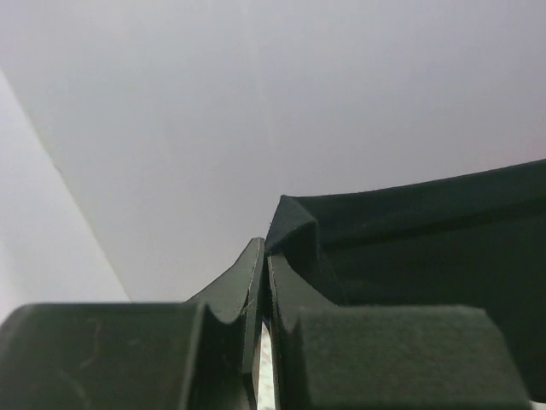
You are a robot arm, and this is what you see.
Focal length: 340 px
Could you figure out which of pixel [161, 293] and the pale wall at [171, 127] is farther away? Pixel [161, 293] lies farther out.
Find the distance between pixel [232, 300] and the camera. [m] It's roughly 0.081 m from the lens.
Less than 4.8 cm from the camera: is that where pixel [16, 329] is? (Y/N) Y.
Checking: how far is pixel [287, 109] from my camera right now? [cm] Somewhere near 58.4 cm.
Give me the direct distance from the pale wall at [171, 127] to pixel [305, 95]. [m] About 0.238 m apart.
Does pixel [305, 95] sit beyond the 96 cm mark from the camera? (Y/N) N.
